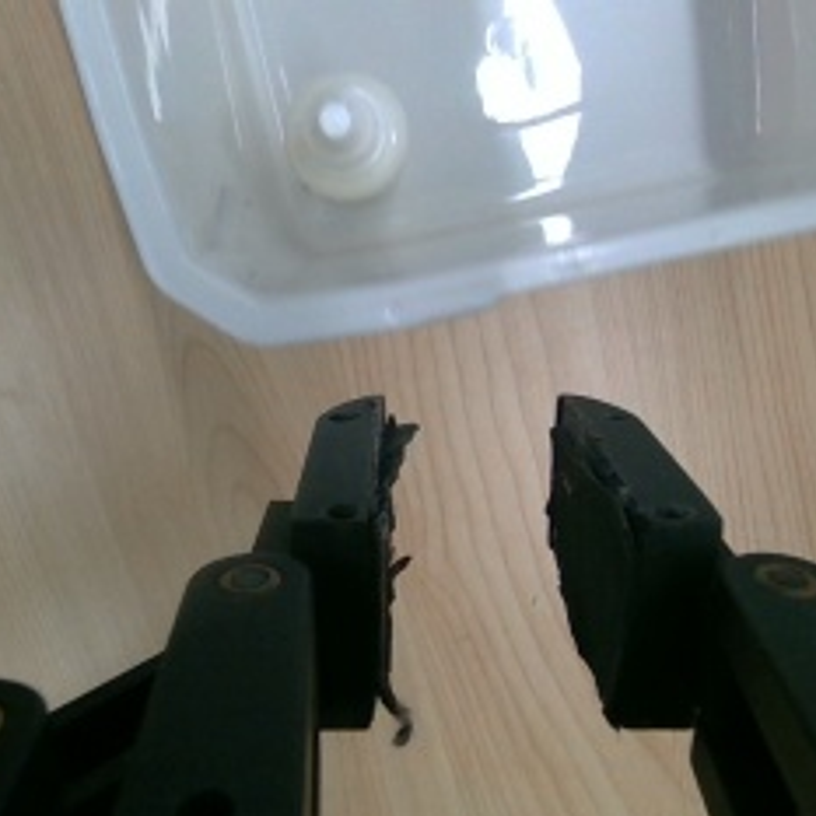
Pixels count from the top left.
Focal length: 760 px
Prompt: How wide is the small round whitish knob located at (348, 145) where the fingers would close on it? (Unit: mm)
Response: 35

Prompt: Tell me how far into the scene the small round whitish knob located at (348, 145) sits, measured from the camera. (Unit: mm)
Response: 232

